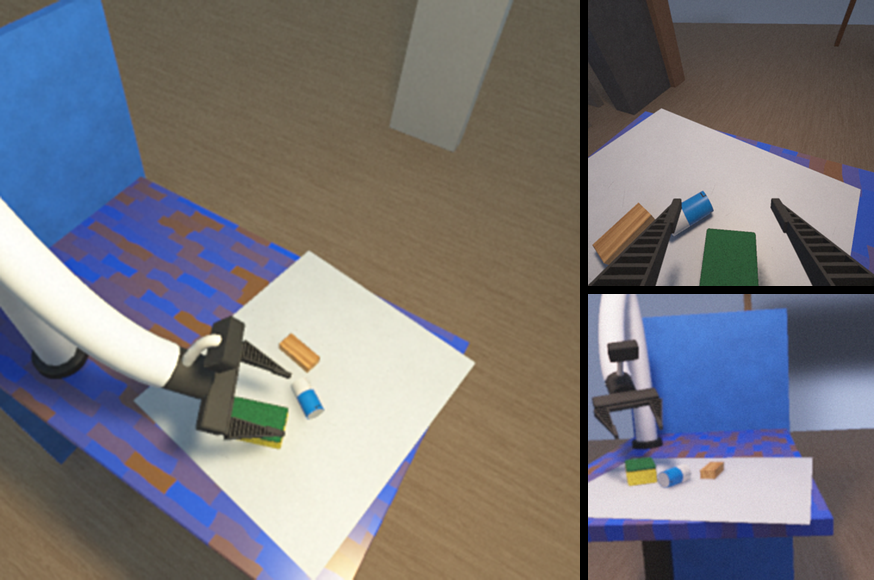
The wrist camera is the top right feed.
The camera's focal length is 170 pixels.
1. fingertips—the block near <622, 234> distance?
16.1 centimetres
